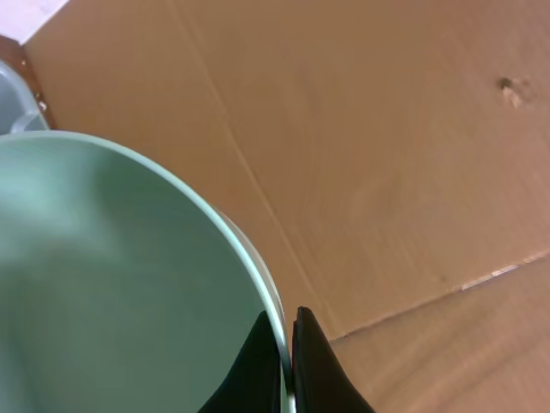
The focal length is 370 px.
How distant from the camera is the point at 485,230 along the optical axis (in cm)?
26.7

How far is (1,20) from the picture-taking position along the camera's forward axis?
358mm

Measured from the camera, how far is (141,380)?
13.1 cm

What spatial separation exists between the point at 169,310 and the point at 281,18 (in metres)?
0.255

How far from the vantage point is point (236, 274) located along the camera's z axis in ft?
0.385

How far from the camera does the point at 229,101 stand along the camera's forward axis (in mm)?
314

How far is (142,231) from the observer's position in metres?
0.124

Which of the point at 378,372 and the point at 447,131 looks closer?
the point at 447,131

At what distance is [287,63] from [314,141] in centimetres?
6.7

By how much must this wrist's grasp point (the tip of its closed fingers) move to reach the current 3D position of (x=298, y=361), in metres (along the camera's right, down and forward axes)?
(0.004, -0.006, -0.028)

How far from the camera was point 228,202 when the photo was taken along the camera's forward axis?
32.1 centimetres

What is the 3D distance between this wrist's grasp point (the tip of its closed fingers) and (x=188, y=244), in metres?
0.045

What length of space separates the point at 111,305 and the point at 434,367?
25.0 cm

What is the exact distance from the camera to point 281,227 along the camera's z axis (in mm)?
308

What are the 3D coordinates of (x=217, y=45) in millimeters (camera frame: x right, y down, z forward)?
(-49, -136, 314)

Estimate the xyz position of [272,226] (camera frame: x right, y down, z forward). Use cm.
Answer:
(-0.2, 1.7, 31.0)

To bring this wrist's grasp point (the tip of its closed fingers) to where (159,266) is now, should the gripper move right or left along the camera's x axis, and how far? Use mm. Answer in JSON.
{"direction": "left", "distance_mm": 40}

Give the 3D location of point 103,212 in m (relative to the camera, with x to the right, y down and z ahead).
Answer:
(-0.055, 0.002, 0.120)

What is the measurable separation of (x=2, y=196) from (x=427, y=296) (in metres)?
0.270

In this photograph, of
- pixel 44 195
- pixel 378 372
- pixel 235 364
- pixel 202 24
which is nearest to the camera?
pixel 235 364

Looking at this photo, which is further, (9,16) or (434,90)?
(9,16)

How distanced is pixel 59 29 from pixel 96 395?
37.3 centimetres

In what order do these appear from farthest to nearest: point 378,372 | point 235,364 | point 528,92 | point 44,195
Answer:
point 378,372 → point 528,92 → point 44,195 → point 235,364

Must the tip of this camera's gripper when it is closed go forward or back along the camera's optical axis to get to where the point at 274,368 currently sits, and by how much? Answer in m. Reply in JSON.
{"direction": "back", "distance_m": 0.029}

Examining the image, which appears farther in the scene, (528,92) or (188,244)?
(528,92)

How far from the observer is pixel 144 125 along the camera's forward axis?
1.118 feet

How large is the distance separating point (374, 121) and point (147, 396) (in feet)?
0.774
